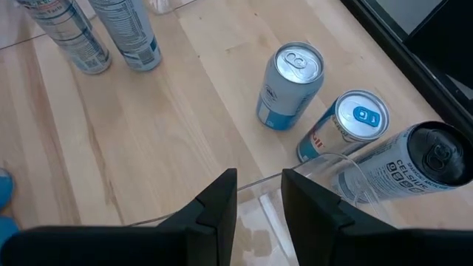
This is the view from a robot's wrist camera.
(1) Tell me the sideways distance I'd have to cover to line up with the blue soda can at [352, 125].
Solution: Roughly 9.4 cm to the right for the blue soda can at [352, 125].
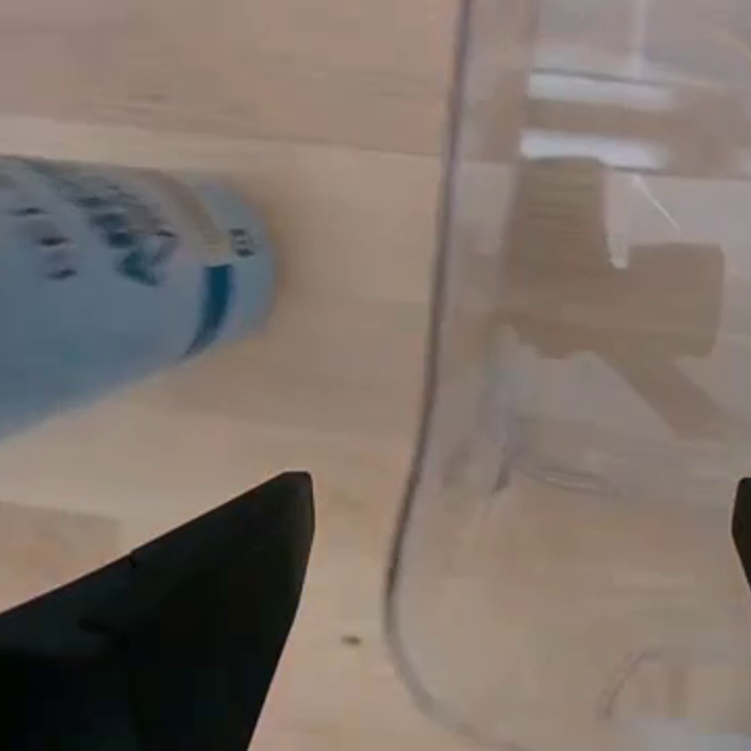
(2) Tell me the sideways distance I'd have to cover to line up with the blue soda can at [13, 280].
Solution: Roughly 8.3 cm to the left for the blue soda can at [13, 280].
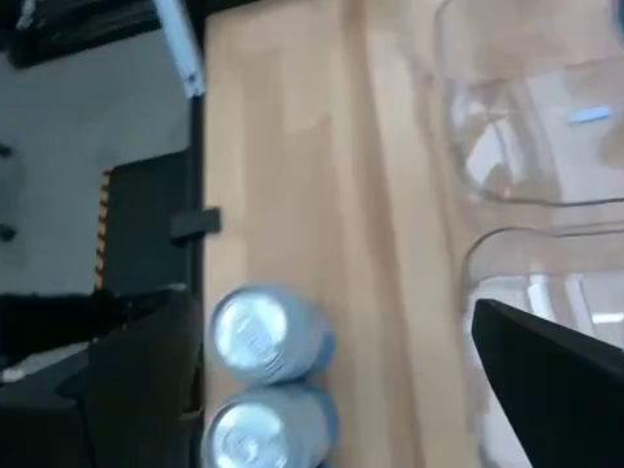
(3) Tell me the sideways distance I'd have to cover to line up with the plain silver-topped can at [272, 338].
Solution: Roughly 2.7 cm to the left for the plain silver-topped can at [272, 338].
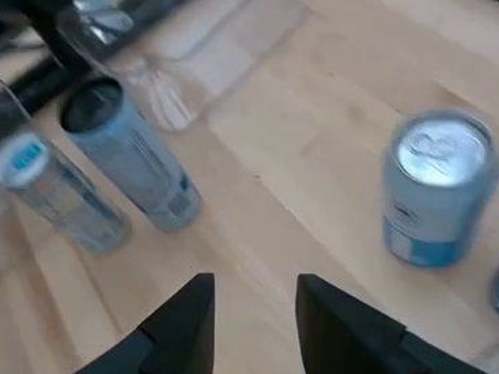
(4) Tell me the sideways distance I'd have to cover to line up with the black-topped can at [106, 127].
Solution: Roughly 8.8 cm to the left for the black-topped can at [106, 127].
